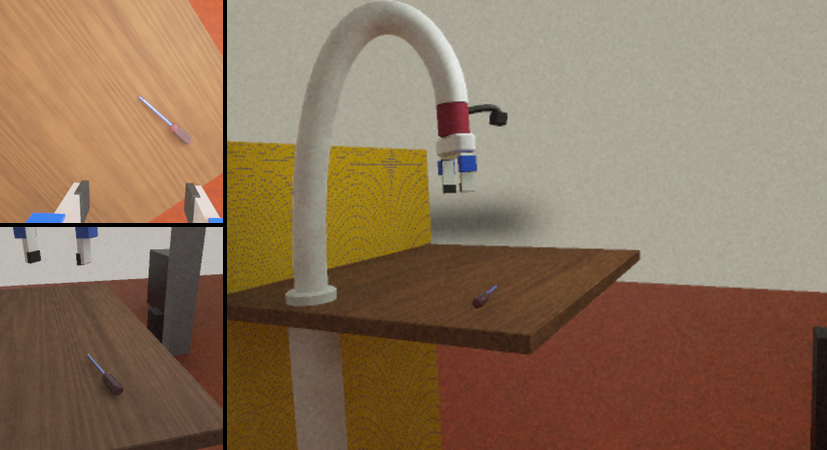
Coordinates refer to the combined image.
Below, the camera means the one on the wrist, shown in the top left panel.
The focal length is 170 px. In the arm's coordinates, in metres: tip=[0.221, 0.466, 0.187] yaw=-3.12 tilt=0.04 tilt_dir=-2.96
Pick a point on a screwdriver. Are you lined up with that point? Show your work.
Screwdriver: pixel (172, 126)
Spot straight below the gripper: (133, 130)
Error right in the picture ≈ 0.072 m
Error up in the picture ≈ 0.012 m
Picture right, in the arm's axes = (cos(yaw), sin(yaw)) = (cos(-3.12), sin(-3.12)) = (-1.000, -0.022)
Picture up, in the arm's axes = (-sin(yaw), cos(yaw)) = (0.022, -1.000)
Move = error right · picture right + error up · picture up = 0.072 · (-1.000, -0.022) + 0.012 · (0.022, -1.000) = (-0.072, -0.014) m
Goal = tip + move = (0.221, 0.466) + (-0.072, -0.014) = (0.149, 0.452) m
Distance to move = √((-0.072)² + (-0.014)²) = 0.073 m
Lined up (within 0.02 m)? 0.073 ≥ 0.02, so no
